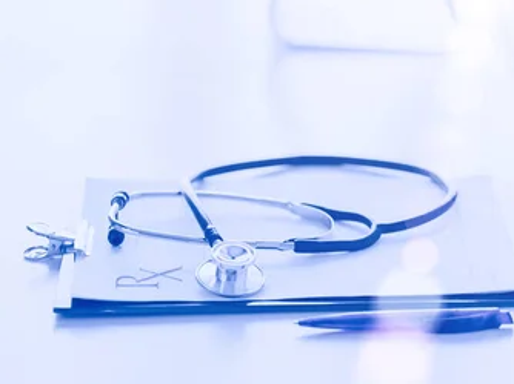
Planning a pinch grasp on the stethoscope chest piece: how wide is it?
A: 0.02 m B: 0.04 m

B

distance camera the blue pen
A: 1.80 m B: 1.21 m C: 0.82 m

B

longest dimension the blue pen
A: 0.23 m B: 0.14 m C: 0.39 m D: 0.08 m

B

What distance is the clipboard metal clip at pixel 59,241 from the camera at?
A: 0.62 m B: 1.25 m

B

